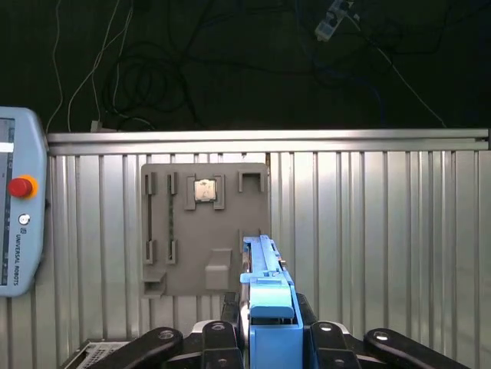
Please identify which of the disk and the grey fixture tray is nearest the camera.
The disk is closer.
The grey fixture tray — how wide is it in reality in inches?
Roughly 8.2 in.
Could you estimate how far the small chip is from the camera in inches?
I'd estimate 19.4 in.
